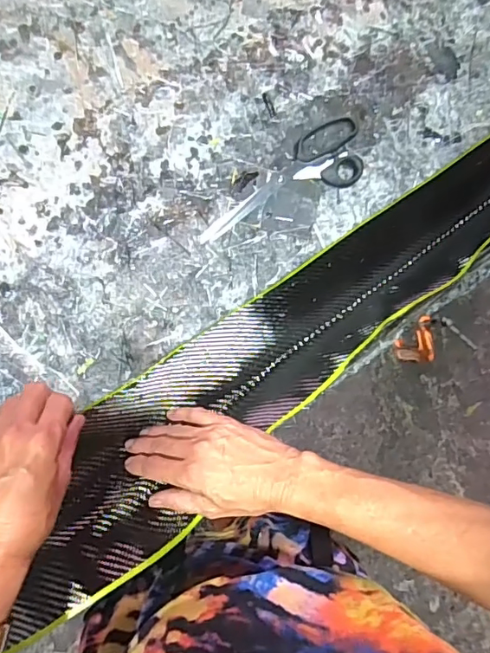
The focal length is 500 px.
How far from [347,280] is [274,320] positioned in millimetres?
101

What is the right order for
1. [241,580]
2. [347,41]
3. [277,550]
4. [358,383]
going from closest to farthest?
[241,580]
[277,550]
[347,41]
[358,383]

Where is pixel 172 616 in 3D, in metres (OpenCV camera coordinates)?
(-0.059, 0.236, 0.411)

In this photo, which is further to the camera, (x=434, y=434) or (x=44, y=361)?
(x=434, y=434)

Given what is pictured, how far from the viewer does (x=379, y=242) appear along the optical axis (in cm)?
56.3

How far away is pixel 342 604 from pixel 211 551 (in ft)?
0.77

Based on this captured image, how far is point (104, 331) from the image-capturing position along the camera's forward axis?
1.962ft

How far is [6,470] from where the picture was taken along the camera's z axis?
35.0 centimetres

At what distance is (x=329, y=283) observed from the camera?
0.56 metres

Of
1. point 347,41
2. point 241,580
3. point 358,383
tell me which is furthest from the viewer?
point 358,383

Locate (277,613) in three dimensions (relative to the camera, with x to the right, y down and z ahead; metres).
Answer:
(0.024, 0.213, 0.373)

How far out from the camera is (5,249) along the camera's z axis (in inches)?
23.32

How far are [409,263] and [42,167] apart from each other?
1.511 ft

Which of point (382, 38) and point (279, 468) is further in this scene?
point (382, 38)

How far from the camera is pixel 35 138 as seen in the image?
1.978ft

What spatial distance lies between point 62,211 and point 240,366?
0.28 meters

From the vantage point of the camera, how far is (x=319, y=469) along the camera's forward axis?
0.43 m

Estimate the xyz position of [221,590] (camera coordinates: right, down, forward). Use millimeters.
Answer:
(-20, 217, 414)

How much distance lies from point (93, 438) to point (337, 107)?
506 mm

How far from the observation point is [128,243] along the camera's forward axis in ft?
2.00

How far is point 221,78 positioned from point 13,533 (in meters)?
0.56

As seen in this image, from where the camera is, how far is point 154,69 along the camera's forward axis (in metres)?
0.63

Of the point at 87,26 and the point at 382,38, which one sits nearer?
the point at 87,26
